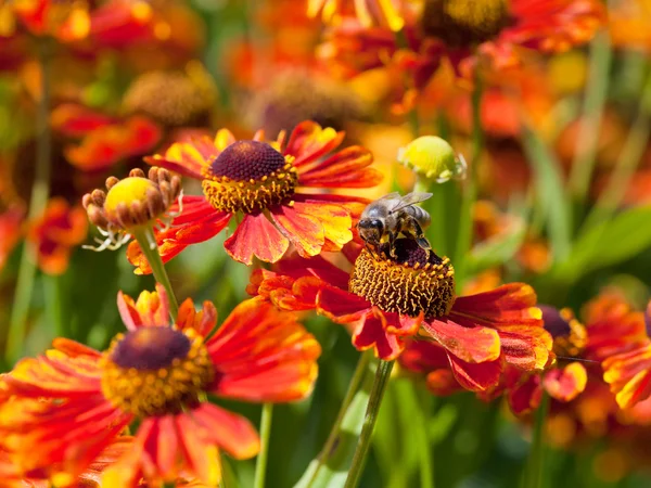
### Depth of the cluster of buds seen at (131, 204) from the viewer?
19.4 centimeters

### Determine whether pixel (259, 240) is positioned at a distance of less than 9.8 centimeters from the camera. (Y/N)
N

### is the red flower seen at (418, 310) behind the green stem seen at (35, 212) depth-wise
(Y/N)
N

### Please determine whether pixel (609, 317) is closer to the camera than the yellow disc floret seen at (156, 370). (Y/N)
N

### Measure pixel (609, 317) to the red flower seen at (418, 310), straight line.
6.5 centimeters

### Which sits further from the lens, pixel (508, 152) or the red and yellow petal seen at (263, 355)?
pixel (508, 152)

